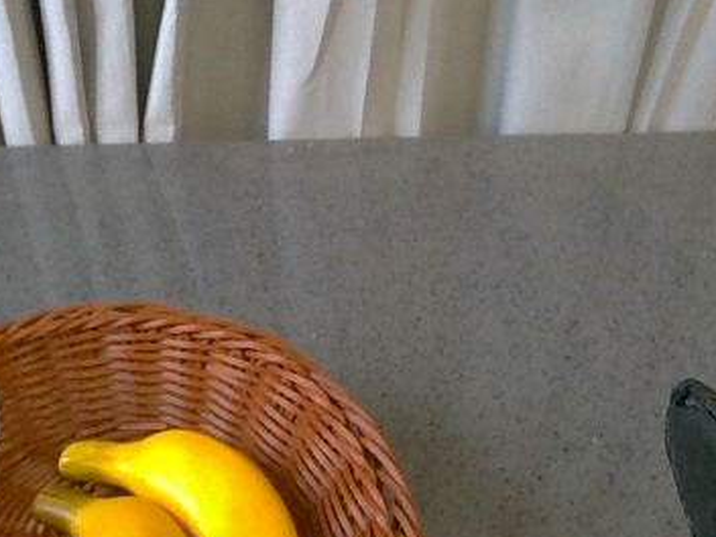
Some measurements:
**Question:** fingertips to the basket seen at (86, 371), forward component along the approach axis only? (in centimetres) Digits only.
**Answer:** 21.4

**Question:** Tell me how far into the scene the banana seen at (194, 474) sits, measured from the camera. (in centimetres) Digits only.
**Answer:** 32.1

**Question:** How far do I shift left or right to line up with the basket seen at (86, 371)? (in centimetres)
**Answer:** left 9.1

**Question:** Is the banana seen at (194, 474) to your left, gripper-wise? Return a boolean.
**Answer:** true

